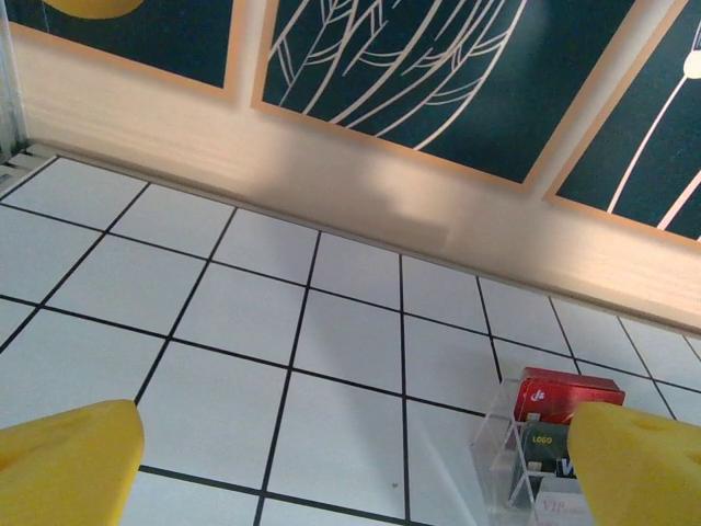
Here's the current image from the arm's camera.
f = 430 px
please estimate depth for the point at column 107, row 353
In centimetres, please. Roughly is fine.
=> 32 centimetres
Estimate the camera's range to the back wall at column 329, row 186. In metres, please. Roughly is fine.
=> 0.52 metres
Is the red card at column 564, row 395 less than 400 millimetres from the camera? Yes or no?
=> yes
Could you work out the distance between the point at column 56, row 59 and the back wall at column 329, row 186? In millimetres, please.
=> 316 millimetres
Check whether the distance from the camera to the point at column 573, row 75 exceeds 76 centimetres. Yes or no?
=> no
